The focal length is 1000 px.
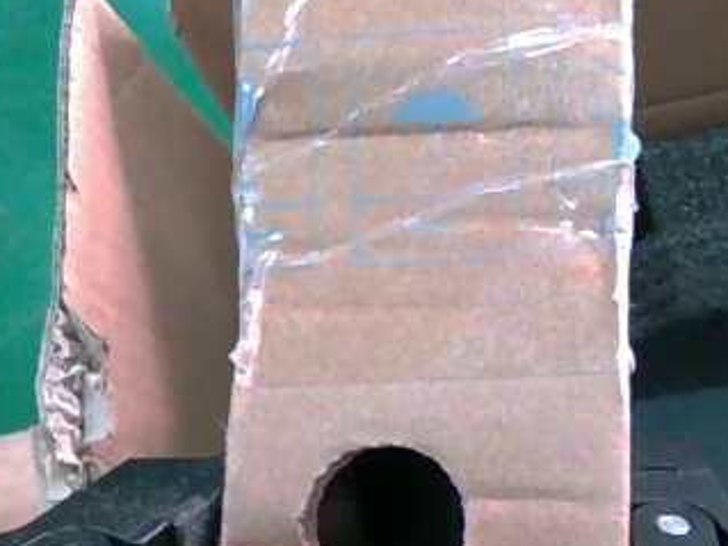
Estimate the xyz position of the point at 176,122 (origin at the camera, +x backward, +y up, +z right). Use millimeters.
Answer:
(-380, 55, -69)

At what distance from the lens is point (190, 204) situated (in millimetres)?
369

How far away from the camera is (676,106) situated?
42.2 cm

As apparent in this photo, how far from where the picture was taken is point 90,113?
0.318 metres

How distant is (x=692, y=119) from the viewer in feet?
1.407

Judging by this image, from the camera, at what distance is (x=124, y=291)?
0.305m

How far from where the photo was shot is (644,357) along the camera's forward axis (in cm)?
42.6

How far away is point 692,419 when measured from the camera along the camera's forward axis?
0.464 metres

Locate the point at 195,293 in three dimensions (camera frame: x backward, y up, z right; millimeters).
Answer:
(-350, -8, -58)

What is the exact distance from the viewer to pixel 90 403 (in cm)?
27.0

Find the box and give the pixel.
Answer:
(432, 355)
